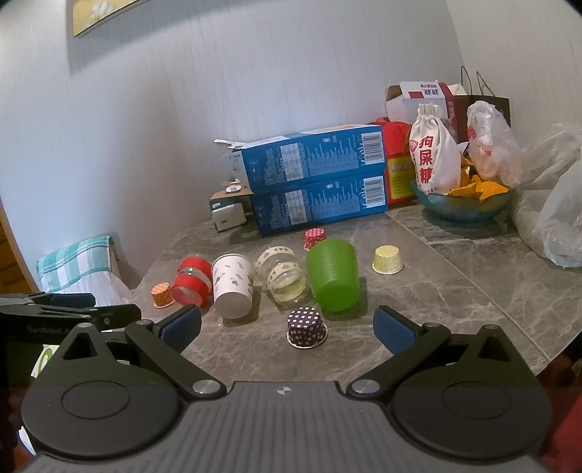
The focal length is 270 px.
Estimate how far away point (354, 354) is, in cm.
27.6
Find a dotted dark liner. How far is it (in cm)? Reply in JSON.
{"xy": [306, 326], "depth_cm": 29.5}
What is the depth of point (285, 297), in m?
0.38
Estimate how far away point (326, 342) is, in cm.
30.3
